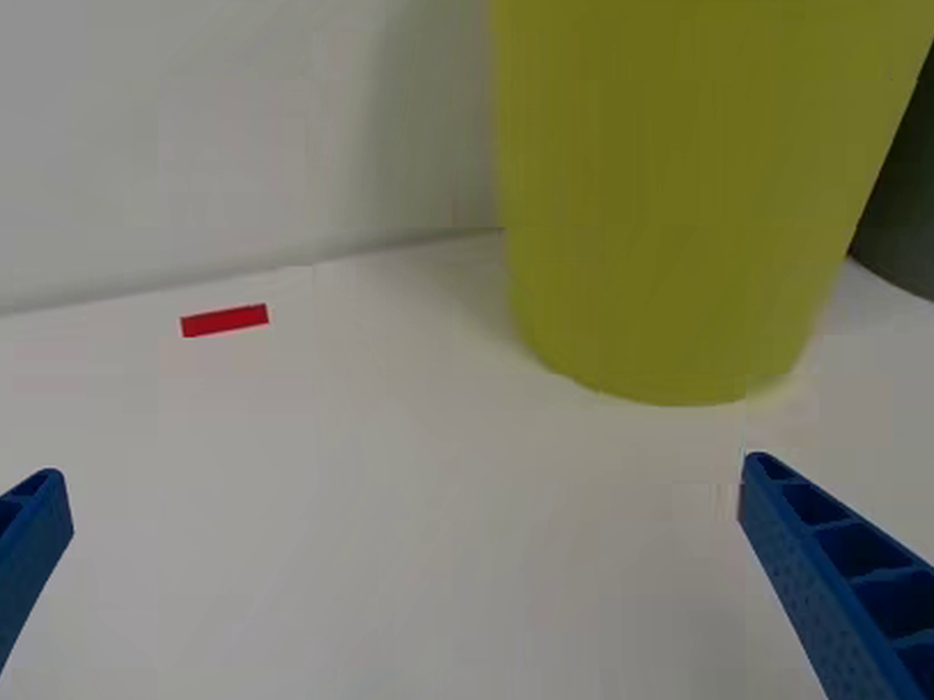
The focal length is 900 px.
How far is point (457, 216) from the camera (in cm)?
54.0
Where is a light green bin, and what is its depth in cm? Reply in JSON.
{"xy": [712, 184], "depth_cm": 34.8}
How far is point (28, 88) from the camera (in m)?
0.43
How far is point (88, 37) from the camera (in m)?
0.42
